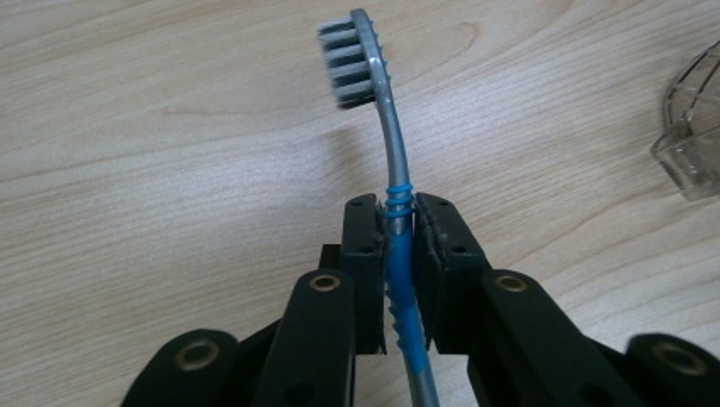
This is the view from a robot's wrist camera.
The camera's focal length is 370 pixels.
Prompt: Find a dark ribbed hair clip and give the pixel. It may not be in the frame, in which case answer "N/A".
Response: N/A

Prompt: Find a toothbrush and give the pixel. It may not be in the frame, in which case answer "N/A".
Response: column 398, row 253

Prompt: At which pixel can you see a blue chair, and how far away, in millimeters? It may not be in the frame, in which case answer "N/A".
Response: N/A

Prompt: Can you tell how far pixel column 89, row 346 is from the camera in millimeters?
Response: It's 127 millimeters away.

